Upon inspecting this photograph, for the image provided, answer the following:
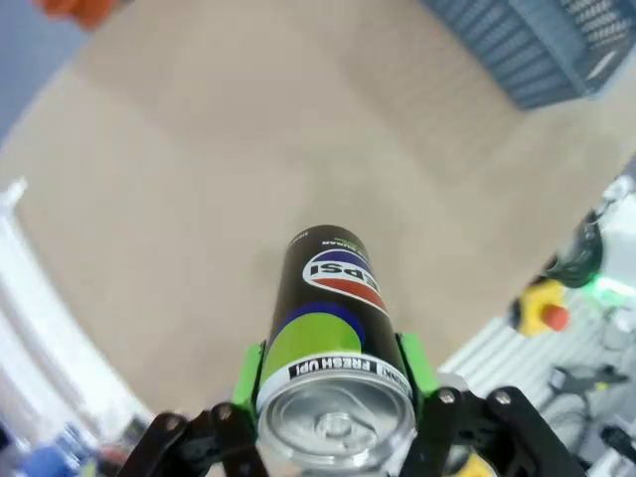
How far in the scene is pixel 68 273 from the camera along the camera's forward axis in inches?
14.07

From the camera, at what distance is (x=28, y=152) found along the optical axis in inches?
13.13

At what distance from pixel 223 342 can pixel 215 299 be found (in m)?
0.05

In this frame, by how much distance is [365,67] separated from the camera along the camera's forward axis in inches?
13.91

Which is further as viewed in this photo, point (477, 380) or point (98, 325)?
point (477, 380)

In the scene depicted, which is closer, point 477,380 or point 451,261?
point 451,261

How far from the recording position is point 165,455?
8.3 cm

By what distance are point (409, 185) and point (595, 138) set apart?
0.30 meters

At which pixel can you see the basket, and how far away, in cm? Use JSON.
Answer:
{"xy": [536, 41], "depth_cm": 25.2}

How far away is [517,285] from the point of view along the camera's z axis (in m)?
0.40

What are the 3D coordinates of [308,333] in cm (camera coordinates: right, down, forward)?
(-0.6, 2.6, 12.0)

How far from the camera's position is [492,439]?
0.09 metres

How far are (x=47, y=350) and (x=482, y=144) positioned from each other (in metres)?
0.60

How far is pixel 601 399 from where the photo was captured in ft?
1.92

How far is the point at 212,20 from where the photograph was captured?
1.097ft

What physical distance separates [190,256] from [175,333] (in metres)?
0.09

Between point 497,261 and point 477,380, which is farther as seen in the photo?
point 477,380

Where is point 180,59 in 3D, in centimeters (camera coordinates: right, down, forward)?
(-16.2, -22.2, 33.8)
